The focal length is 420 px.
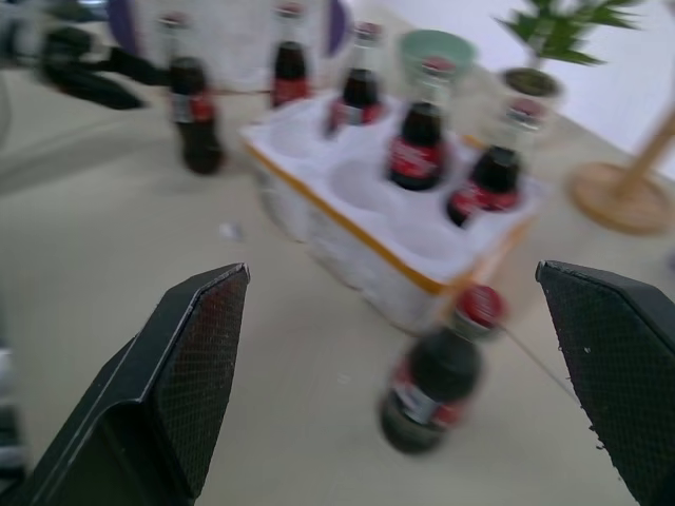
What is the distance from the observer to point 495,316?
205 millimetres

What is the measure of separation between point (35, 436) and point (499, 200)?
0.412 m

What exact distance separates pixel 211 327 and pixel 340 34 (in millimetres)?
680

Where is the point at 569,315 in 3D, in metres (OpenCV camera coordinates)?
(0.051, 0.014, 0.089)

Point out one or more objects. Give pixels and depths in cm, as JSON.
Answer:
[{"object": "lone bottle", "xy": [439, 374], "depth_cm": 23.7}]

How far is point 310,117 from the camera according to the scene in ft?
1.470

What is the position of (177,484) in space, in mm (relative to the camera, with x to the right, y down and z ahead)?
(-24, 36, 64)

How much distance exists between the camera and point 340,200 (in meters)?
0.356

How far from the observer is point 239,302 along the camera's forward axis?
9.3 cm

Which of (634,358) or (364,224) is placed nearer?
(634,358)

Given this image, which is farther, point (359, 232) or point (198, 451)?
point (359, 232)

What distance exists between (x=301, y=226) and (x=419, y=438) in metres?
0.215

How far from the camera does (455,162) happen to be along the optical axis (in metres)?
0.391

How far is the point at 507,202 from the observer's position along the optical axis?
35.5 centimetres

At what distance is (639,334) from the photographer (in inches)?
2.62

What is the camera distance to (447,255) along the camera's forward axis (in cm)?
32.2

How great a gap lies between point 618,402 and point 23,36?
0.503 m

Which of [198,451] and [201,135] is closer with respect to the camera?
[198,451]
